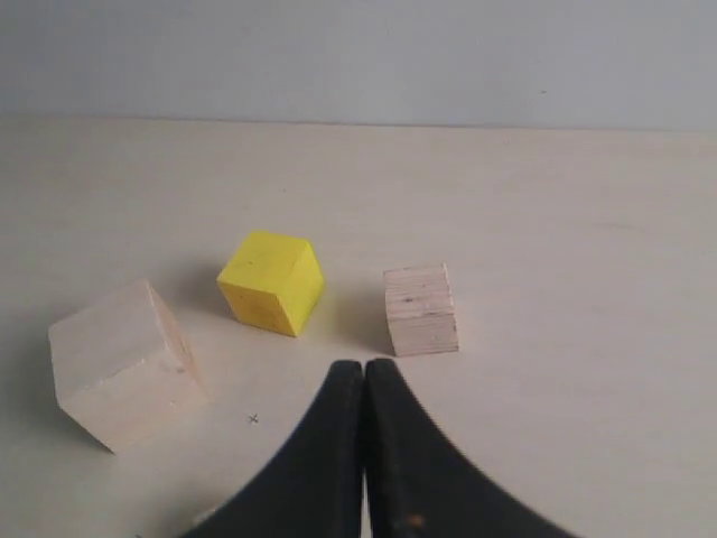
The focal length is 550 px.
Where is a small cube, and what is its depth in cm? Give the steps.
Location: (419, 302)
Edge pixels: (414, 267), (425, 353)
Apparent size = √((425 − 414)² + (353 − 267)²) = 87 px
Real size ≈ 6.8 cm
Depth = focal length × real size / apparent size = 550 × 6.8 / 87 = 43.0 cm
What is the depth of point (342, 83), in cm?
63.4
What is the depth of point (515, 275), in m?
0.471
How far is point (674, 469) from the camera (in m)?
0.345
